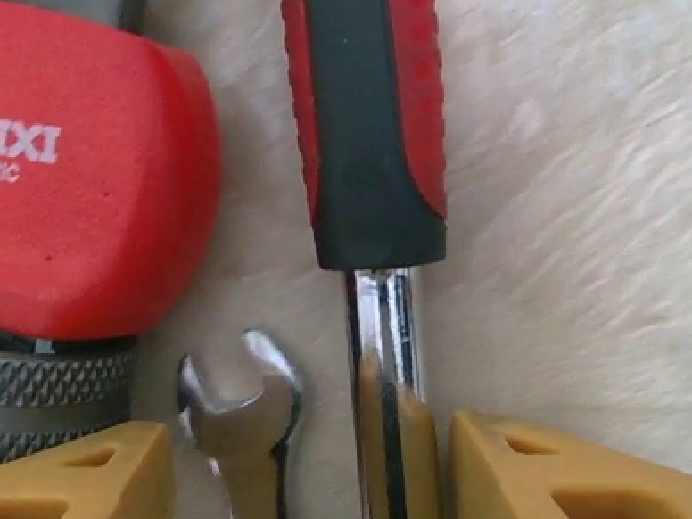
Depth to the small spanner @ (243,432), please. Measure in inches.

It's about 3.8 inches away.

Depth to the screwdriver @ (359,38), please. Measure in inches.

It's about 3.0 inches away.

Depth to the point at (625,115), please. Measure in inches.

It's about 3.6 inches away.

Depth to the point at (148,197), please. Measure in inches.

It's about 2.8 inches away.

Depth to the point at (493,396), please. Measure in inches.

It's about 3.8 inches away.

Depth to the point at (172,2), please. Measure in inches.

It's about 3.9 inches away.

